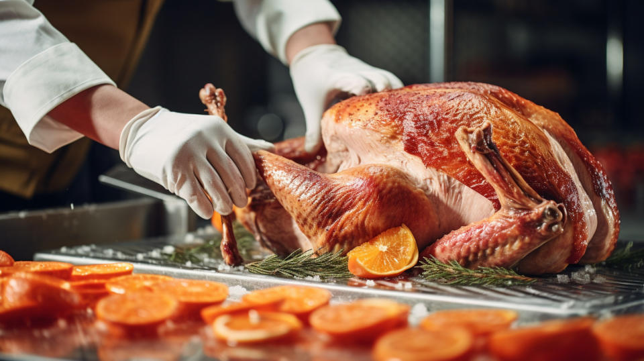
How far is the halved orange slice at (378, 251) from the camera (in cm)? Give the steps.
Edges: (350, 272), (414, 237)
Physical size ≈ 7.6 cm
Size in the image = √((414 - 350)² + (272 - 237)²) = 73 px
Focal length ≈ 1240 px
Distance = focal length · physical size / size in the image = 1240 · 7.6 / 73 = 129.1 cm
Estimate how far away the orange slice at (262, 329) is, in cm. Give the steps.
Edges: (211, 330), (301, 322)
Physical size ≈ 7.8 cm
Size in the image = √((301 - 211)² + (330 - 322)²) = 90 px
Distance = focal length · physical size / size in the image = 1240 · 7.8 / 90 = 107.5 cm
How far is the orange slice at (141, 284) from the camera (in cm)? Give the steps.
Edges: (106, 290), (170, 276)
Physical size ≈ 6.3 cm
Size in the image = √((170 - 106)² + (290 - 276)²) = 66 px
Distance = focal length · physical size / size in the image = 1240 · 6.3 / 66 = 118.4 cm
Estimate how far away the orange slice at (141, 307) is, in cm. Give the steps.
Edges: (94, 308), (178, 308)
Physical size ≈ 7.4 cm
Size in the image = 178 - 94 = 84 px
Distance = focal length · physical size / size in the image = 1240 · 7.4 / 84 = 109.2 cm
